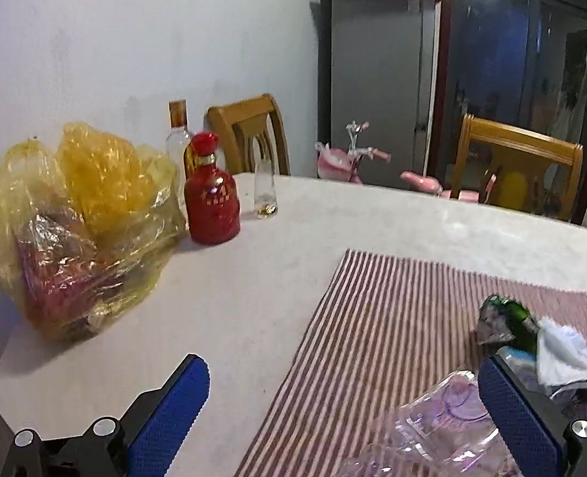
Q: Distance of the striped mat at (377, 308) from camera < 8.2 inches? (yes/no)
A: no
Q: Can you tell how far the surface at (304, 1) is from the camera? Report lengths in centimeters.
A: approx. 139.7 centimeters
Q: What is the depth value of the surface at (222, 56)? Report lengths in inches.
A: approx. 37.8 inches
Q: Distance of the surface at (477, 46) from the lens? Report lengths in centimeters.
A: approx. 198.0 centimeters
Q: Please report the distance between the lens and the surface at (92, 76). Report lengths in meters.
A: approx. 0.544 meters
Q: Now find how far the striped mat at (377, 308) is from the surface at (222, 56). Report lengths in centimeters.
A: approx. 93.7 centimeters
